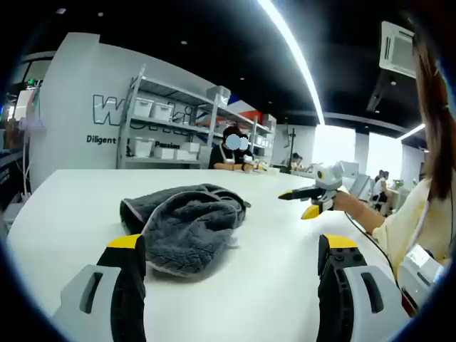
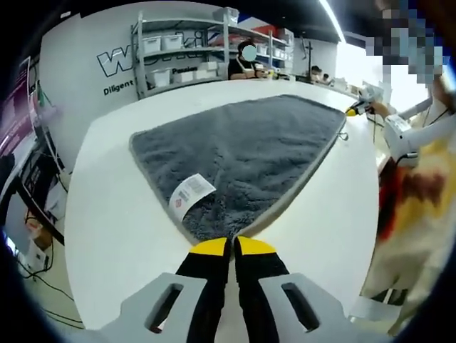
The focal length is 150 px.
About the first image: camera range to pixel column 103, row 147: 175cm.
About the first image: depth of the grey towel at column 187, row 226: 22cm.
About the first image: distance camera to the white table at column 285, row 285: 16cm.
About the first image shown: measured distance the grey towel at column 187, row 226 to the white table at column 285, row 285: 17cm.
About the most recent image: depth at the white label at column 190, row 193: 14cm.
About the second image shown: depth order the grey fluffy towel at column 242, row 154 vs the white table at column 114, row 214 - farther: The grey fluffy towel.
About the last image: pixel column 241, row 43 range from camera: 129cm.
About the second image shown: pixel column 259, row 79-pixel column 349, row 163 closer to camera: Pixel column 349, row 163.
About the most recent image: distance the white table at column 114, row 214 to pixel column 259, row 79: 163cm.
